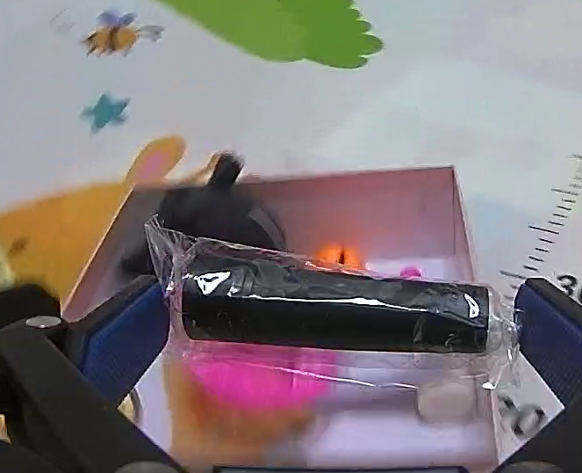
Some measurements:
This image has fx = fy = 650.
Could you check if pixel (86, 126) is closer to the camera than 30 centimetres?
no

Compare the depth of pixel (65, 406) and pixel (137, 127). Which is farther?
pixel (137, 127)

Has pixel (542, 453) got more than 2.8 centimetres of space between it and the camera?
yes

